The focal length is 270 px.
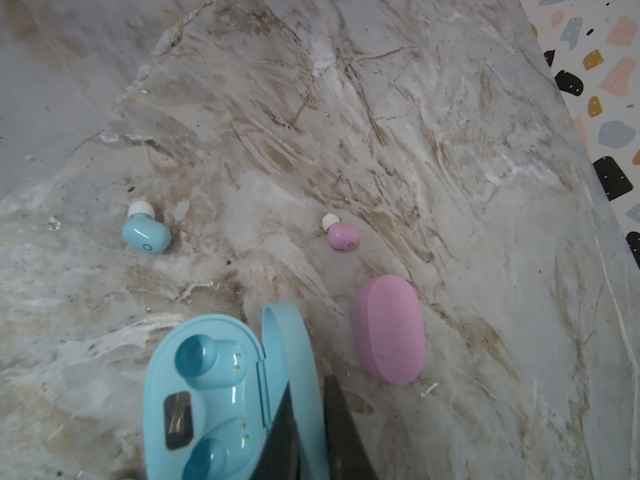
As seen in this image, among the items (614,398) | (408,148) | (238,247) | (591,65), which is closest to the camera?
(238,247)

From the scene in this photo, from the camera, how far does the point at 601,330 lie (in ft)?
0.968

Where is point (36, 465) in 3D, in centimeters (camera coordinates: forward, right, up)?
(10.6, -11.5, -8.5)

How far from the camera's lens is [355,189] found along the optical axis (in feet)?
0.684

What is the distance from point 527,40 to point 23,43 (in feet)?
1.896

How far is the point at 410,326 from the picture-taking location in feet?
0.544

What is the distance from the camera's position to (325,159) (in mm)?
204

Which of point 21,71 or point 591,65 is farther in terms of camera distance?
point 591,65

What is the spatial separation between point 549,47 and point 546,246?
35.1 cm

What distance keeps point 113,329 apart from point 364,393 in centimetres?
14.2

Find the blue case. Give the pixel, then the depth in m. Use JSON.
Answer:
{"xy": [209, 399], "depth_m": 0.092}

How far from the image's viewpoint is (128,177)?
0.146 metres

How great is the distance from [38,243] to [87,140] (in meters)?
0.056

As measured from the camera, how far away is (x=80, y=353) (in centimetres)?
12.0

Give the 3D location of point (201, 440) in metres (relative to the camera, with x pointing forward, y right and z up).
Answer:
(0.090, -0.040, -0.063)

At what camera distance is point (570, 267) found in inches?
11.89

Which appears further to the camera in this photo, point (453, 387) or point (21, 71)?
point (453, 387)

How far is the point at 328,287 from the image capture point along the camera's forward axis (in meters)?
0.178
